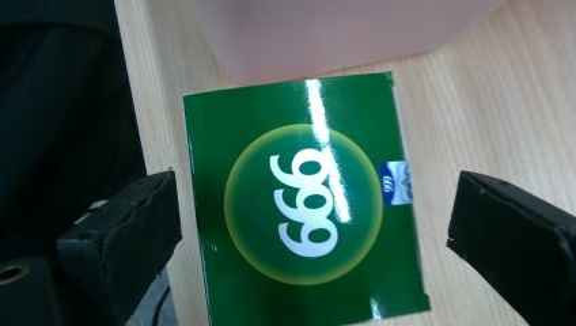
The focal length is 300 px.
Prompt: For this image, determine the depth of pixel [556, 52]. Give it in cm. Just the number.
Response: 19.4

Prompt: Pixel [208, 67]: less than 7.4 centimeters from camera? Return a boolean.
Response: False

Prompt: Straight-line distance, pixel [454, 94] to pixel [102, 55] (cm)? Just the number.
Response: 23.1

